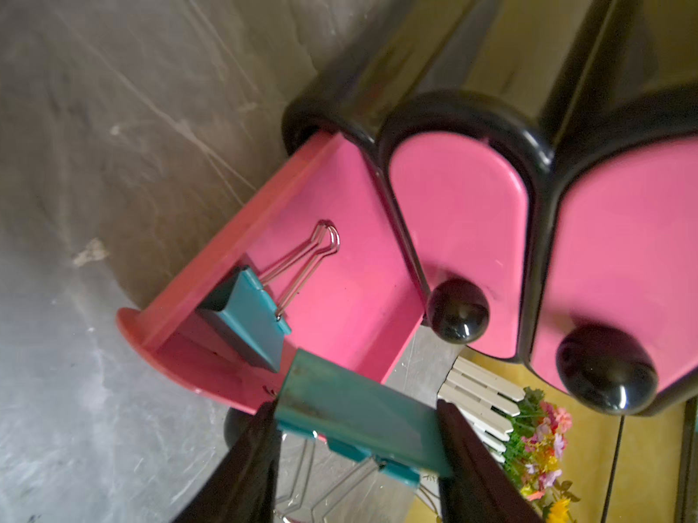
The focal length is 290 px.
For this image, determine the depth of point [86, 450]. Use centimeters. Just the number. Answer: 12.1
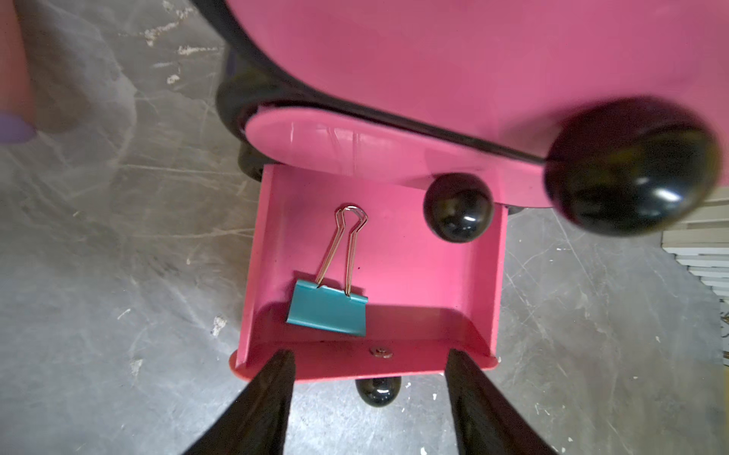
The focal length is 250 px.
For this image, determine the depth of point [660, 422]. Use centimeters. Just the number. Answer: 31.6
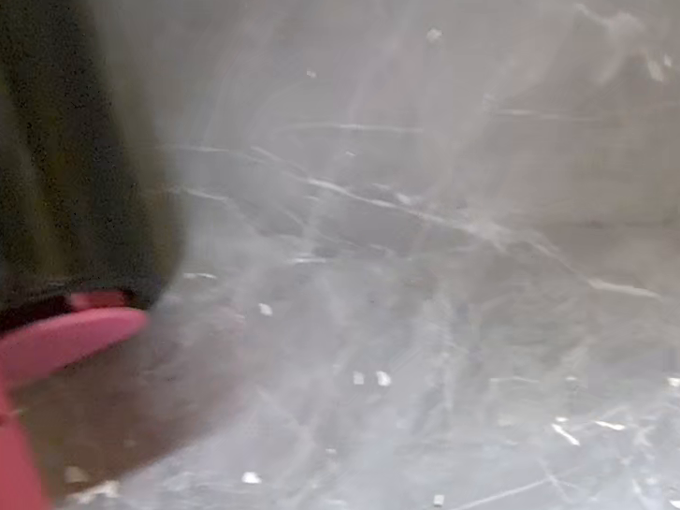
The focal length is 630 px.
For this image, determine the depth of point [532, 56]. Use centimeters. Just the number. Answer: 21.2
